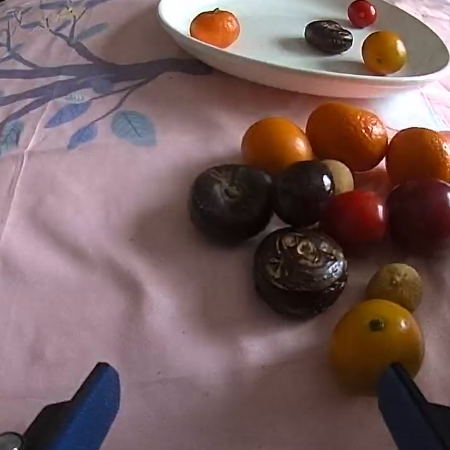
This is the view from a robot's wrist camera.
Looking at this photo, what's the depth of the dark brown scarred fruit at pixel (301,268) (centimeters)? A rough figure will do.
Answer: Looks like 15 cm.
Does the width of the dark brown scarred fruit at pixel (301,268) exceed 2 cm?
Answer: yes
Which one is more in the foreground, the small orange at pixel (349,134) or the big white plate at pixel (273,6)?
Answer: The small orange is the nearer one.
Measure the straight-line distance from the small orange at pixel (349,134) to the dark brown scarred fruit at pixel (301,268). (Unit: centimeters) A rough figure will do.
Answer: Roughly 8 cm.
